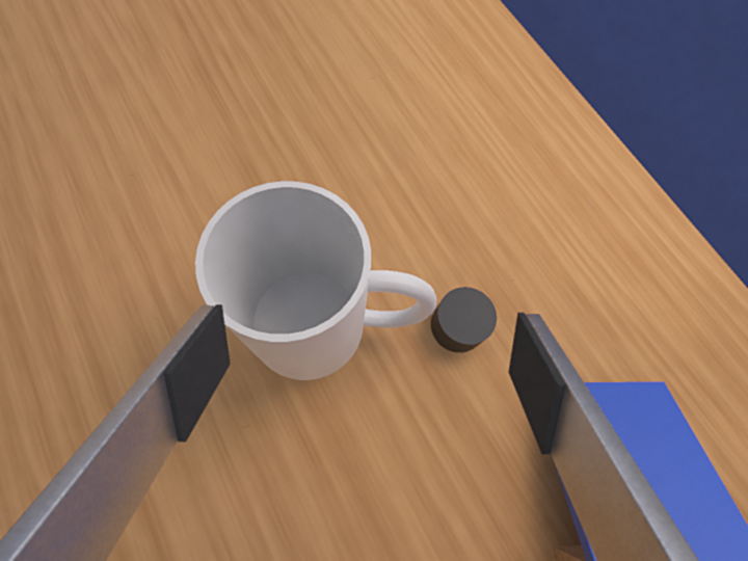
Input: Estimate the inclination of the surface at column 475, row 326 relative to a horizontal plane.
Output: 0 deg
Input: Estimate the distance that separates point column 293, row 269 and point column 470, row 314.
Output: 11.6 centimetres
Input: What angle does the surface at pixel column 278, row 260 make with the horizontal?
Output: 90 deg
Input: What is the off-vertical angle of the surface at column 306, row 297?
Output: 90 deg
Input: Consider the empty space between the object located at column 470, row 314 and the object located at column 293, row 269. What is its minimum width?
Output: 1.7 centimetres
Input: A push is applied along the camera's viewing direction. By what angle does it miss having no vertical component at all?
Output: 70 deg
